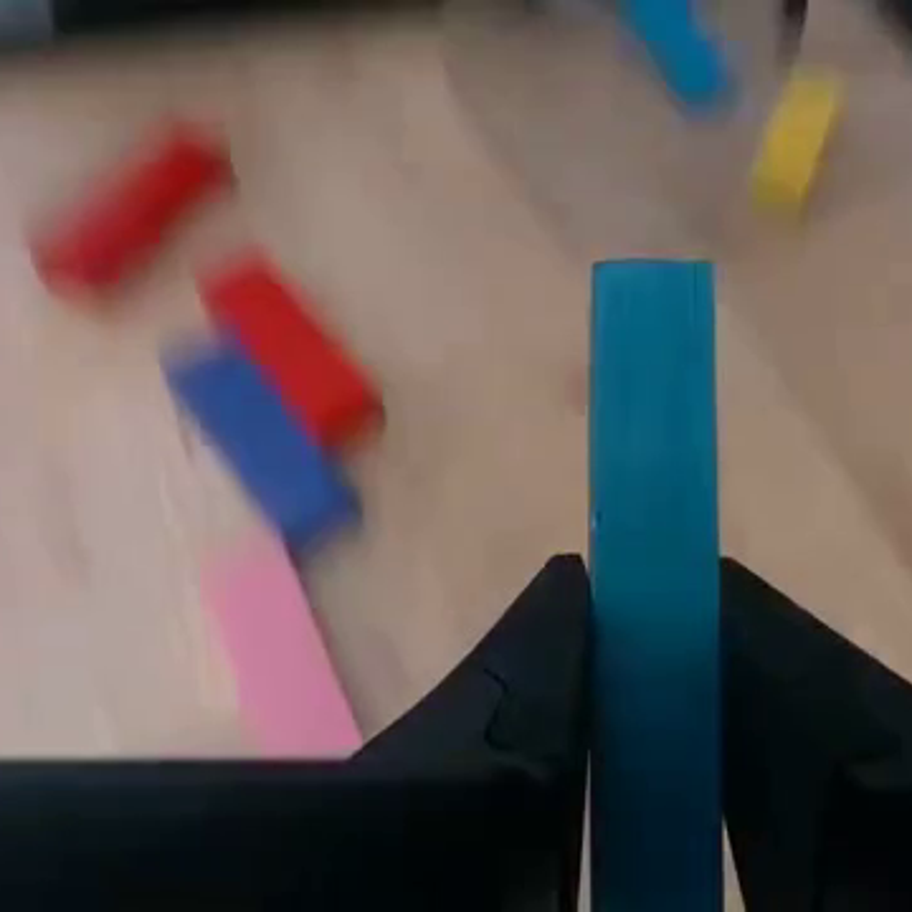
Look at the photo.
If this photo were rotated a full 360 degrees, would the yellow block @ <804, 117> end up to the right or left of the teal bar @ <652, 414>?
right
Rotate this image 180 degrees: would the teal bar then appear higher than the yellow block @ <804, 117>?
yes
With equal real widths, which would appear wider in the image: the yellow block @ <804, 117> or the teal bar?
the teal bar
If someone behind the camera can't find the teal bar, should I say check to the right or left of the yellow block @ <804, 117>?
left
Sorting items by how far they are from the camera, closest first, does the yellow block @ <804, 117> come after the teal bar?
yes
